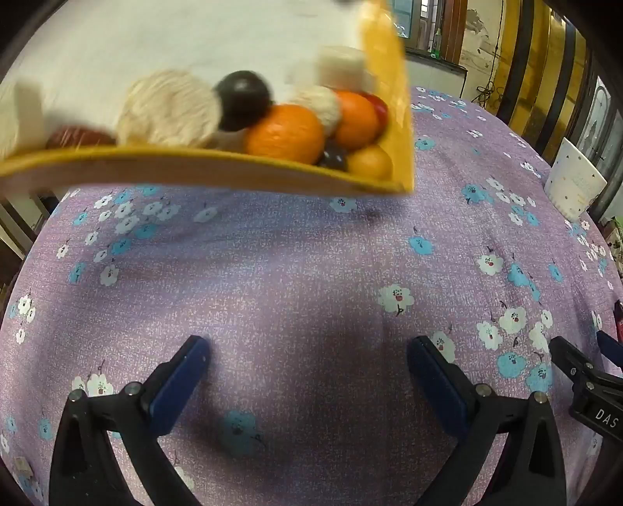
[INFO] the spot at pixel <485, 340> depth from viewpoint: 0.108 meters
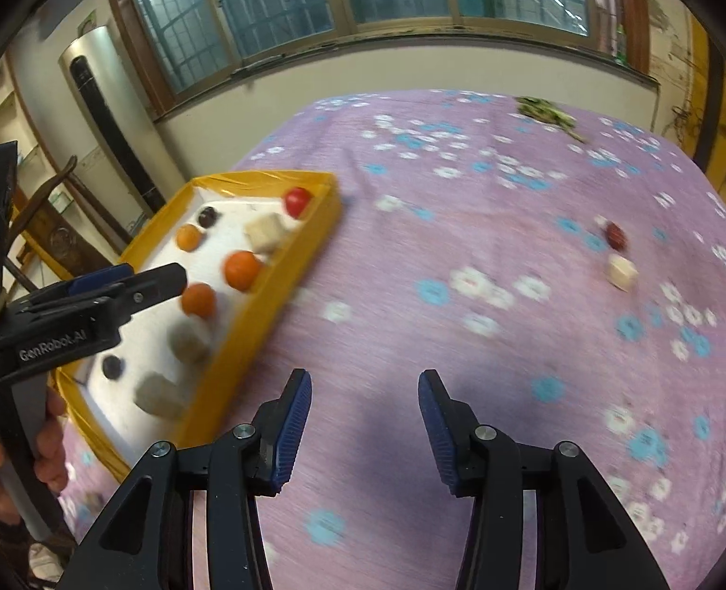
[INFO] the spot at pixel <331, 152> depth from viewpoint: 0.372 meters
